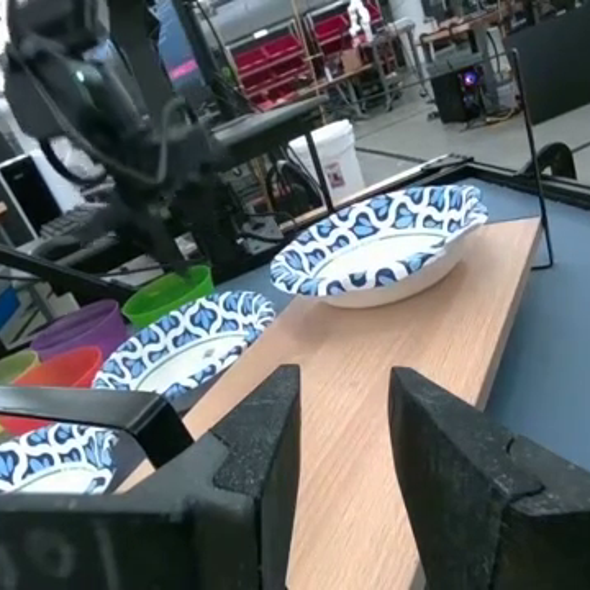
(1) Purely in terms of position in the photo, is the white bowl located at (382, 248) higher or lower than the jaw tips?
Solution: In the photo, the white bowl located at (382, 248) appears higher than the jaw tips.
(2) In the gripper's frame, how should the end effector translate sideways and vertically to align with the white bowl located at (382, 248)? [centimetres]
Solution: It's 7.2 centimeters right and 7.6 centimeters down.
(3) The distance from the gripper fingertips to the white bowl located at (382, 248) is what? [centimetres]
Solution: It's 41.7 centimeters.
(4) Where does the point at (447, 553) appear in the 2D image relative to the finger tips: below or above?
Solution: In the 2D image, the point at (447, 553) is below the finger tips.
